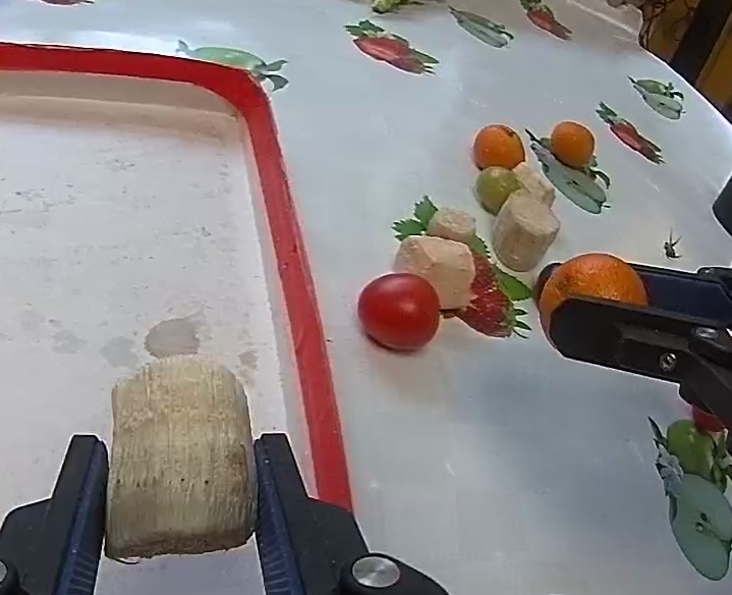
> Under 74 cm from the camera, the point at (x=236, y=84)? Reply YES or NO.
YES
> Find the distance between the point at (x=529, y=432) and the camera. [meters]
0.268
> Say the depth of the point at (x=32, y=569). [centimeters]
7.1
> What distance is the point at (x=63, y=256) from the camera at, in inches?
9.2
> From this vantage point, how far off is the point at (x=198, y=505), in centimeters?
9.8
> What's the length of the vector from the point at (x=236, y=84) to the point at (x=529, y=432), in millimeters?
235
